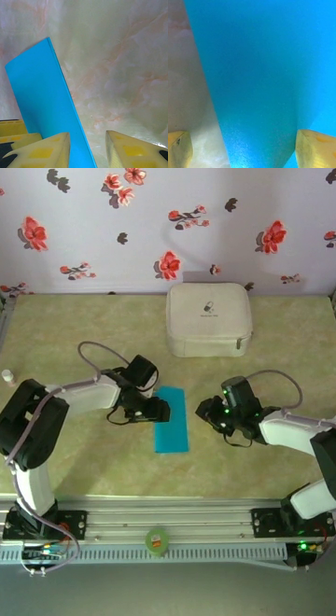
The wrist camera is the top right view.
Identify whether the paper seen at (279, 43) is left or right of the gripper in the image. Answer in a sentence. Aligning the TCP with the paper seen at (279, 43) requires a shift to the right.
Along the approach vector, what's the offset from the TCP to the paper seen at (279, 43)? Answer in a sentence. Ignoring sideways offset, the paper seen at (279, 43) is ahead of the fingertips along the tool axis by 0.016 meters.
